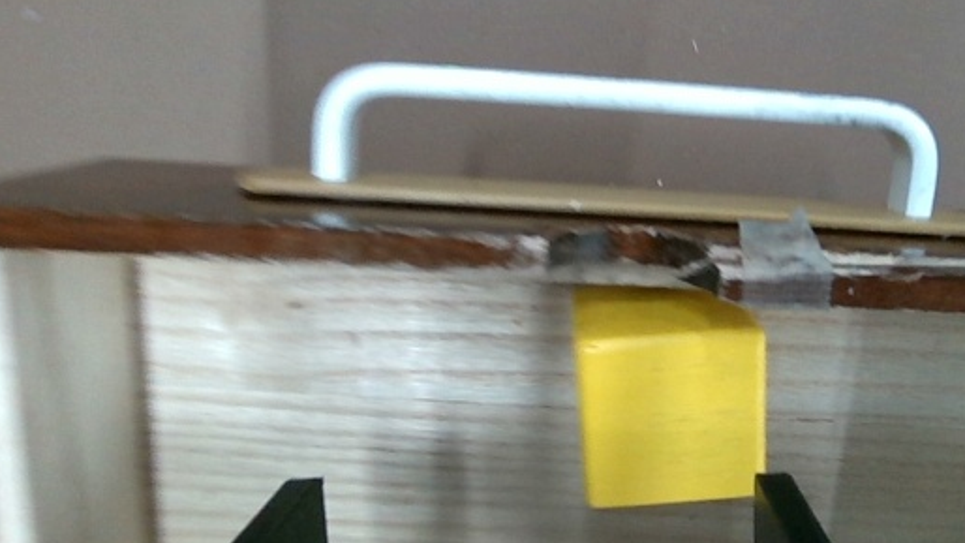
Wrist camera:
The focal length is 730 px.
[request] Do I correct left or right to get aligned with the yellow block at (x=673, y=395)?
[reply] Right.
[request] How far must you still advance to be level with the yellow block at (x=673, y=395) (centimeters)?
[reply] 2.5 centimeters.
